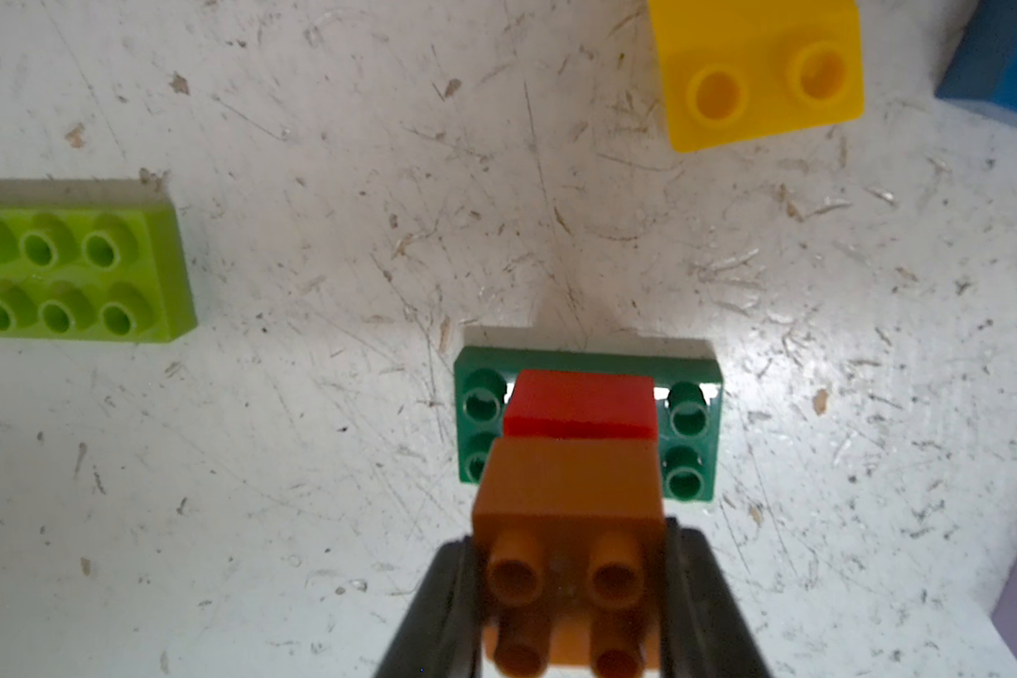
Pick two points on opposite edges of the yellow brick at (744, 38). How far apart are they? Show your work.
True size ≈ 3.3 cm
Edges: (658, 55), (858, 16)
Apparent size = sqrt((858 - 658)^2 + (55 - 16)^2) = 204 px
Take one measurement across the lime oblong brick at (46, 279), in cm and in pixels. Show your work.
True size ≈ 3.1 cm
Edges: (46, 338), (47, 206)
Apparent size = sqrt((47 - 46)^2 + (338 - 206)^2) = 132 px
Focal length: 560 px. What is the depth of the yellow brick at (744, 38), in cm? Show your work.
Depth = focal length * true size / apparent size = 560 * 3.3 / 204 = 9.1 cm
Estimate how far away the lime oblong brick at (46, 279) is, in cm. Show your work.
Depth = focal length * true size / apparent size = 560 * 3.1 / 132 = 13.2 cm
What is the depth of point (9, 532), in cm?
17.0
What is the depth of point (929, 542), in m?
0.146
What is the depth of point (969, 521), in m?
0.143
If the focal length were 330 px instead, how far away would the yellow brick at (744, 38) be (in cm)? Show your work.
Depth = focal length * true size / apparent size = 330 * 3.3 / 204 = 5.3 cm
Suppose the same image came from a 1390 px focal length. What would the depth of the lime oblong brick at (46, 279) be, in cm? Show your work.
Depth = focal length * true size / apparent size = 1390 * 3.1 / 132 = 32.6 cm
